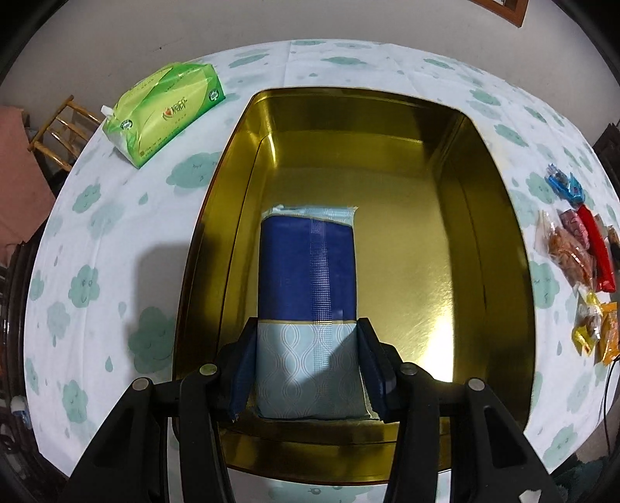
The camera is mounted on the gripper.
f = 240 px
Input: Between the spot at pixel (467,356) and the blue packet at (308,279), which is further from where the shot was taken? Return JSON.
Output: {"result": "spot at pixel (467,356)"}
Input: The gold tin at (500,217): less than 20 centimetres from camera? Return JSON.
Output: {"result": true}
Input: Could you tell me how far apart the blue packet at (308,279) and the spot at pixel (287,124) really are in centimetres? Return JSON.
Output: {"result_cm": 13.2}
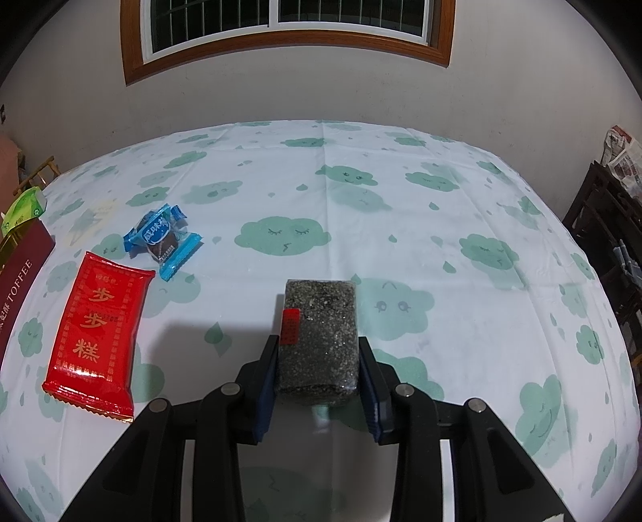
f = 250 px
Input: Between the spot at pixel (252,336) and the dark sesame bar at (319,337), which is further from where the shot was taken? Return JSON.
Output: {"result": "spot at pixel (252,336)"}
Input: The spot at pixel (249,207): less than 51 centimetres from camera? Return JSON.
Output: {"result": true}
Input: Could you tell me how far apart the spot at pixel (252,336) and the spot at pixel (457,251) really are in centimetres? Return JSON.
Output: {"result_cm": 16.9}
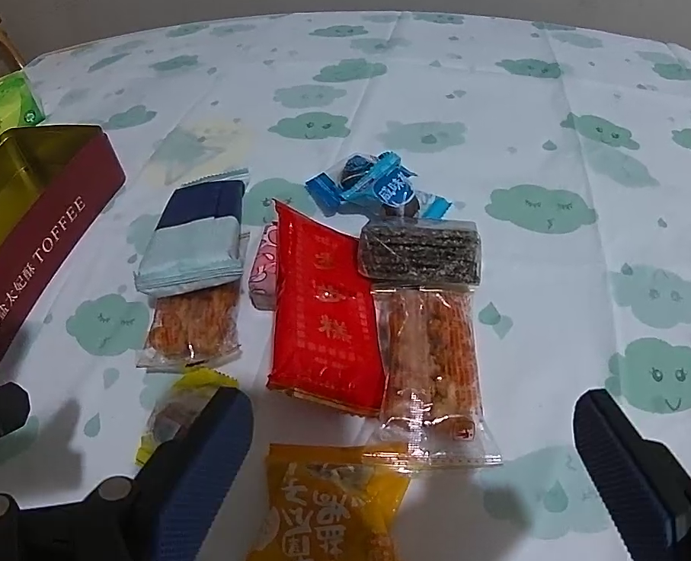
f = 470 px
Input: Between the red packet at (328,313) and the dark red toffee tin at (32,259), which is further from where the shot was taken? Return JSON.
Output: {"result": "dark red toffee tin"}
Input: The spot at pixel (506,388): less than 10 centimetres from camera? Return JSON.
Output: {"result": false}
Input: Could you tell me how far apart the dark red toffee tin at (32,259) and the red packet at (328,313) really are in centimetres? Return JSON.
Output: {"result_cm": 22.1}
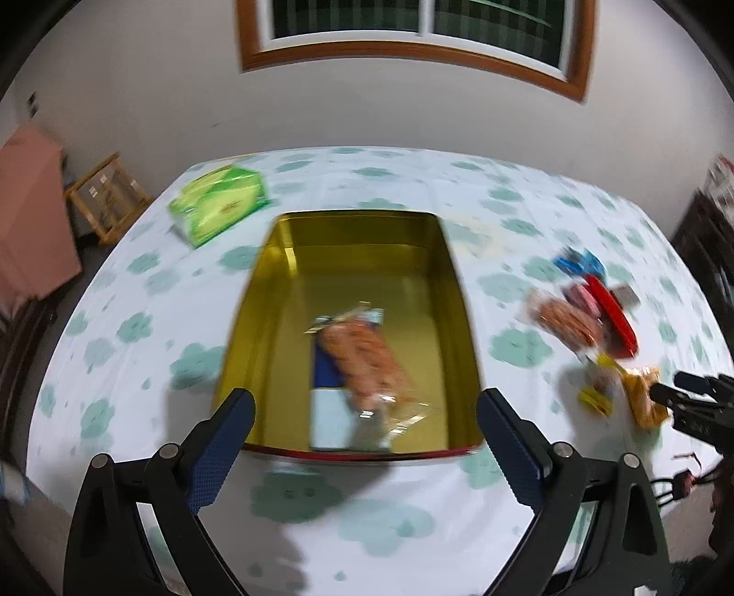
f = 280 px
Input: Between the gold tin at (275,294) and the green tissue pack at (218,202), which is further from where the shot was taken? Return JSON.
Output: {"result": "green tissue pack"}
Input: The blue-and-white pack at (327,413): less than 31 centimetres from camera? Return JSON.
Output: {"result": true}
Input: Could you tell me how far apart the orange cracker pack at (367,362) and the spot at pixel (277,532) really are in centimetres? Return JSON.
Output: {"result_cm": 14.2}
